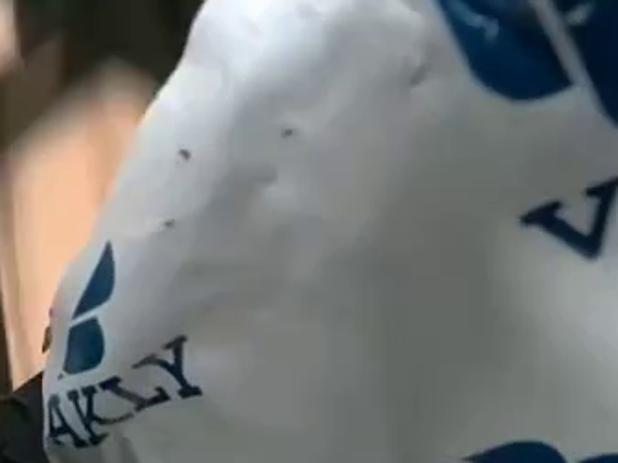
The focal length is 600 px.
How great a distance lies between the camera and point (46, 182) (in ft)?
1.352

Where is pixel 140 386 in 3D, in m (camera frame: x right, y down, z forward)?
(-0.017, 0.016, 0.060)

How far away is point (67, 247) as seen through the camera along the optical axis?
38.7cm

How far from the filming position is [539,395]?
0.057 metres

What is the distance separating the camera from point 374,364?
60 millimetres

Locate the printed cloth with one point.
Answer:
(223, 458)

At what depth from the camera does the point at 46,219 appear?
40.3cm

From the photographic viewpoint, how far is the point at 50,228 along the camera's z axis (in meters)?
0.399

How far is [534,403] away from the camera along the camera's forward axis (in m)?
0.057

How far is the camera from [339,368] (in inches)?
2.36

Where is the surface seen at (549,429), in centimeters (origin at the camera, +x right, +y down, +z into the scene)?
(2.1, 1.8, 5.8)

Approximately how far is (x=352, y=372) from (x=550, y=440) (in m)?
0.018
